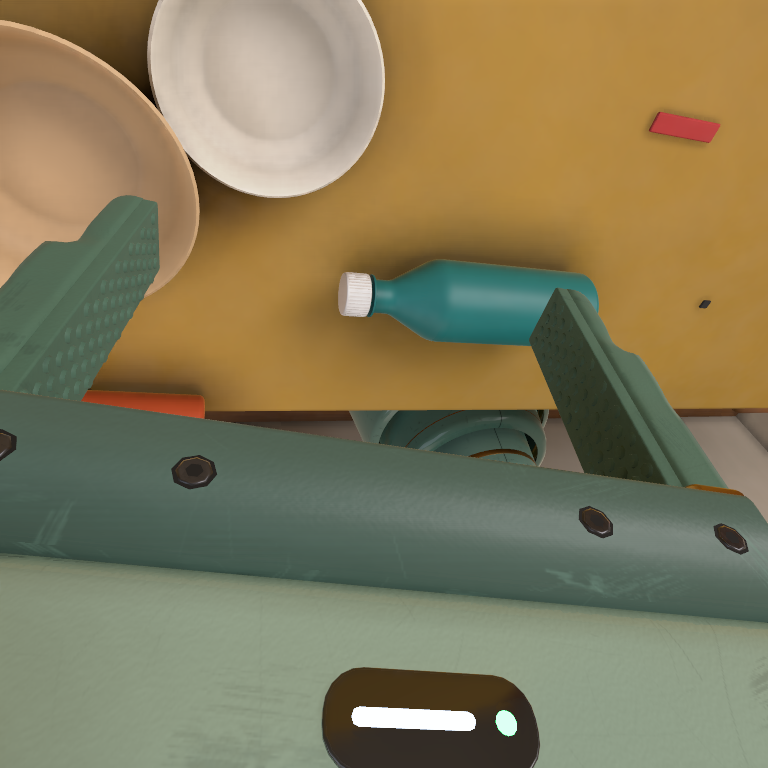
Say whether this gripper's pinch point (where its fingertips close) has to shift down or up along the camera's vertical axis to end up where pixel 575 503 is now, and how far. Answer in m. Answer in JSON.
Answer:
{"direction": "down", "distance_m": 0.046}

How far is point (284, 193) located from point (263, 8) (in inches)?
3.22

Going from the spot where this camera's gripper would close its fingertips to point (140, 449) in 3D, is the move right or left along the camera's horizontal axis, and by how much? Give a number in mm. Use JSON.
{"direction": "left", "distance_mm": 22}

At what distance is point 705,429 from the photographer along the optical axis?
6.414 feet

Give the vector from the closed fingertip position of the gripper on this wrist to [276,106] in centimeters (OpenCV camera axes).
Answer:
(-5.0, -11.4, 12.3)

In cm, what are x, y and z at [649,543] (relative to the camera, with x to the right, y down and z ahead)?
(3.4, 2.1, 6.8)

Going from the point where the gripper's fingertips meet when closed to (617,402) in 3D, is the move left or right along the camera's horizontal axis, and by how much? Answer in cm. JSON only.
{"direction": "right", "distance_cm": 5.8}

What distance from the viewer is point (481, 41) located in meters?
0.28

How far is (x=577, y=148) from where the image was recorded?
13.05 inches

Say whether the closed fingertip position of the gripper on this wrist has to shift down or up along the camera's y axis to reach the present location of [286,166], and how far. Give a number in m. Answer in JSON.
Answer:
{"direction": "up", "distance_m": 0.090}

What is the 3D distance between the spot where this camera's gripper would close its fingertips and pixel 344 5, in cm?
16.7

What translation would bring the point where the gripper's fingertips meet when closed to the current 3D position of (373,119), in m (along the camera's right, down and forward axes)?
(0.001, -0.104, 0.116)

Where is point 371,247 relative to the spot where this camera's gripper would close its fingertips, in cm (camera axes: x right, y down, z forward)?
(-0.2, -6.1, 20.1)

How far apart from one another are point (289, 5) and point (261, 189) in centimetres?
8.4

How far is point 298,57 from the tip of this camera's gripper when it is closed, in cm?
17.5

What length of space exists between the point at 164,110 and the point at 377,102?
0.10 meters

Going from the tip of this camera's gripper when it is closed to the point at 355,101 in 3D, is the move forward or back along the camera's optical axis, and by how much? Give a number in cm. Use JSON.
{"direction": "forward", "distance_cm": 12.3}

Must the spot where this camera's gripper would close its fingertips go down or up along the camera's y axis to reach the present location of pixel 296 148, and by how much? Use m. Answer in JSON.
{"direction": "up", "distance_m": 0.099}

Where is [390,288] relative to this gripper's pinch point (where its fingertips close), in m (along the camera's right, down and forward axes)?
(0.010, -0.031, 0.189)

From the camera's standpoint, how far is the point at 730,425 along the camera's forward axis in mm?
2008
